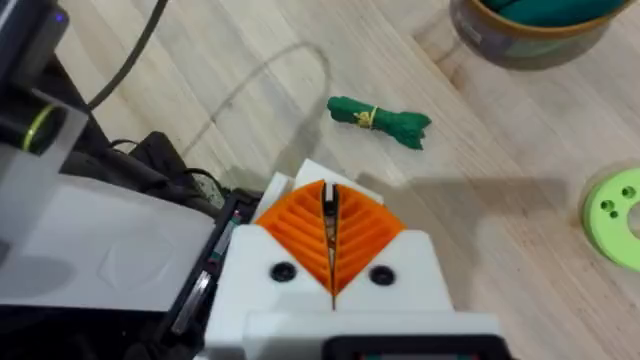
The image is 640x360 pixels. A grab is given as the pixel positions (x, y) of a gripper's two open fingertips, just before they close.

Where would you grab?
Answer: [[373, 141], [384, 99]]

